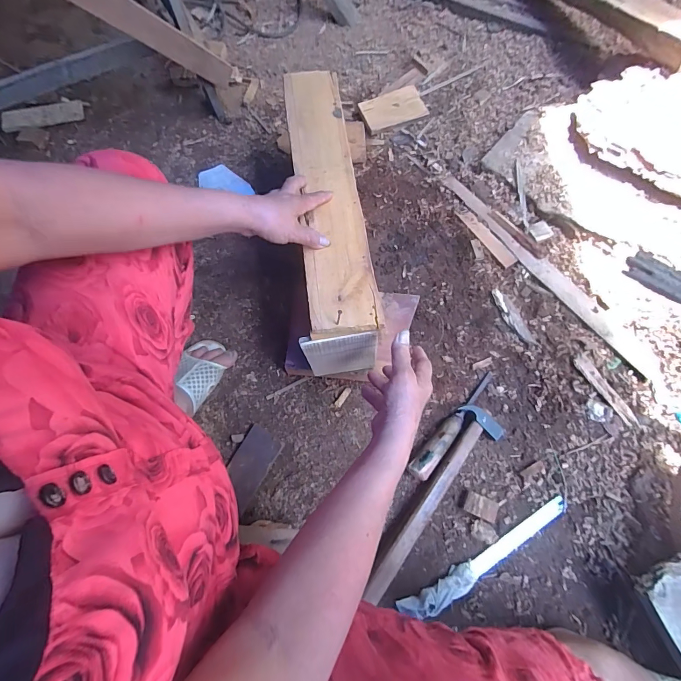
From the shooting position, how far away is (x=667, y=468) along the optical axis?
0.59 m

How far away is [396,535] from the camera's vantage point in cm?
54.4

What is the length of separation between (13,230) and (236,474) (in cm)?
43.5

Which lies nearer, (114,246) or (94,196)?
(94,196)

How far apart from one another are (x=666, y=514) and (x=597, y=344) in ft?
0.91

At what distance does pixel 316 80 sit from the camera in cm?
64.0

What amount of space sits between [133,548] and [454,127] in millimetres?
984

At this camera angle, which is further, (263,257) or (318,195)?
(263,257)

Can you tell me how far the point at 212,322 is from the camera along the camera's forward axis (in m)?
0.69

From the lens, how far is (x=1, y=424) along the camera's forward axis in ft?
0.55

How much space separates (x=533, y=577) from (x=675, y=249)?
633mm

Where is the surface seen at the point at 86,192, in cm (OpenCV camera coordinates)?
(-20.6, -12.0, 29.8)

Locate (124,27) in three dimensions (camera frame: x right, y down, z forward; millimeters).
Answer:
(-375, -543, 637)

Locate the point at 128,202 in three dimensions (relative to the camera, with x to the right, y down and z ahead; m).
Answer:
(-0.187, -0.122, 0.325)

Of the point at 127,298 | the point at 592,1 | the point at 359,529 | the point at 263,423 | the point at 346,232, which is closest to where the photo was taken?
the point at 359,529

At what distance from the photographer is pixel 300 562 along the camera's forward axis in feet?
0.91

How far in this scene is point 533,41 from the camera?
958mm

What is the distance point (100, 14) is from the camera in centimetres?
61.2

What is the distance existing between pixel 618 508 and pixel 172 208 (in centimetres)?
74.0

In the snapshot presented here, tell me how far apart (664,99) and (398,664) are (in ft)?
3.42

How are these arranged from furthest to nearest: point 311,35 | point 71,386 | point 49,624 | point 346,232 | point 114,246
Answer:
point 311,35, point 346,232, point 114,246, point 71,386, point 49,624

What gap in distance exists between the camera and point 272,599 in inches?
10.17
